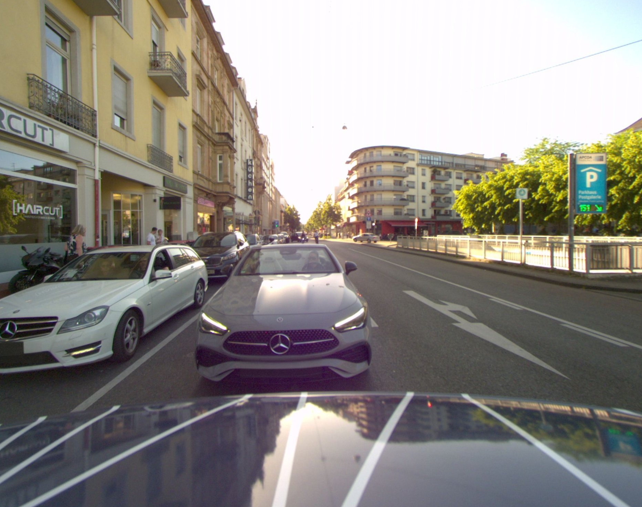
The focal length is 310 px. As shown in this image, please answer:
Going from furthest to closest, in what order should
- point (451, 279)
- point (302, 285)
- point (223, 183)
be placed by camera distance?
point (223, 183) → point (451, 279) → point (302, 285)

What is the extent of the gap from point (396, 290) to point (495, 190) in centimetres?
2739

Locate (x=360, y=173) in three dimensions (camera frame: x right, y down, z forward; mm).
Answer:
(7539, -15956, 61871)

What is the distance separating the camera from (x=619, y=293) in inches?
337

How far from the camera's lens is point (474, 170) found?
237 feet

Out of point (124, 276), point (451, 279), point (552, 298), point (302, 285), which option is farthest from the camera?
point (451, 279)

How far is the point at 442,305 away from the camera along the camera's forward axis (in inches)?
279

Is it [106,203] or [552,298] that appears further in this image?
[106,203]

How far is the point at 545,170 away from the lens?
85.7 feet

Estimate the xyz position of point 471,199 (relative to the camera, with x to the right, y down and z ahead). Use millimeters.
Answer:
(15597, -5683, 33387)

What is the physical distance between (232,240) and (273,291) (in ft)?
26.1

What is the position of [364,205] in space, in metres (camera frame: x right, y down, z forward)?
(8.59, -9.71, 63.27)

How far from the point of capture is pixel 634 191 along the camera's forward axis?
19737mm

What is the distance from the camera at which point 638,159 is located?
64.3 feet

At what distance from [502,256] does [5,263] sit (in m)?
16.7

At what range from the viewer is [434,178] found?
65.7 meters

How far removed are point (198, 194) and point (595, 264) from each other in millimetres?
18979

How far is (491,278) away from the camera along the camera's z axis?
38.0 ft

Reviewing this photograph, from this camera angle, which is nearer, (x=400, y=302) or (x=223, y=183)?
(x=400, y=302)

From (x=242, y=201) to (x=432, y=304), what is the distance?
2960 centimetres

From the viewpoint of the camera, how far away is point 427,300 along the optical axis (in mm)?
7728

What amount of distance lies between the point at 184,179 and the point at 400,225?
58.9 m

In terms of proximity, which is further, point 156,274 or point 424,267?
point 424,267
